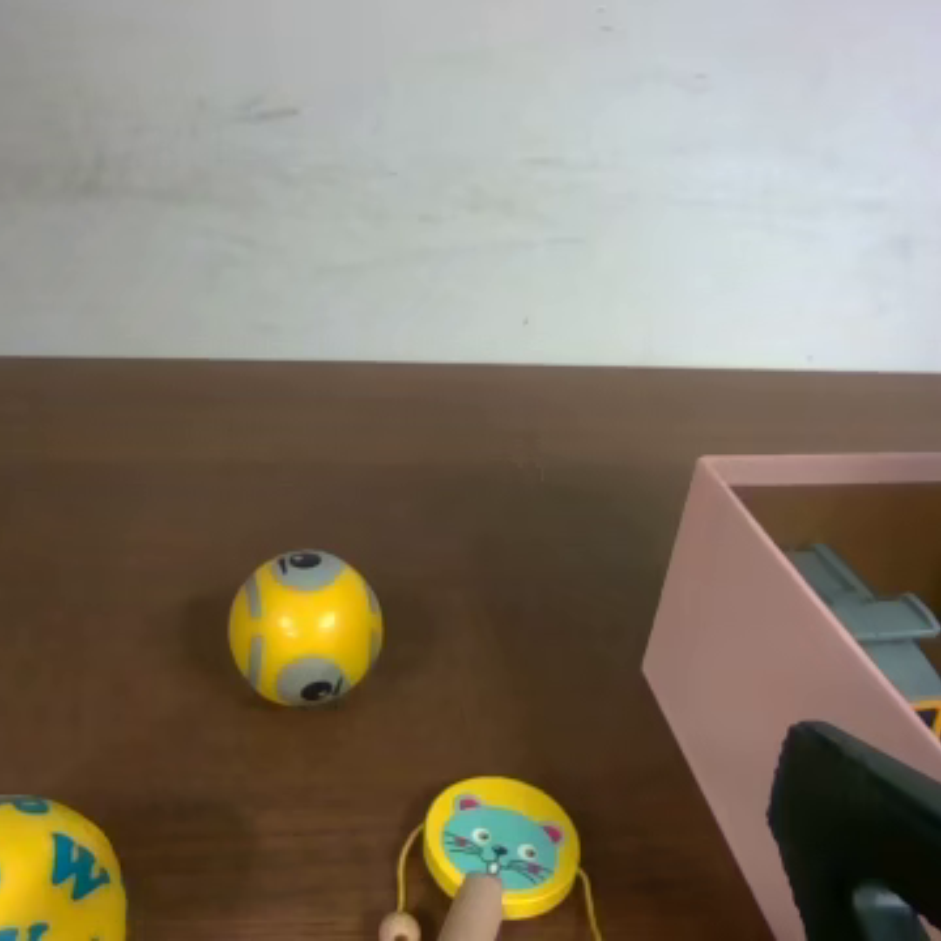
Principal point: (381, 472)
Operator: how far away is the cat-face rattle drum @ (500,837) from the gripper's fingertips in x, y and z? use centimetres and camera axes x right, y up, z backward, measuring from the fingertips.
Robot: (4.0, -8.4, -17.8)
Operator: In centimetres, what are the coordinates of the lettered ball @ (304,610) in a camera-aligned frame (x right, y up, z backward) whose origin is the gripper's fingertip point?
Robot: (-2.6, -1.6, -21.0)
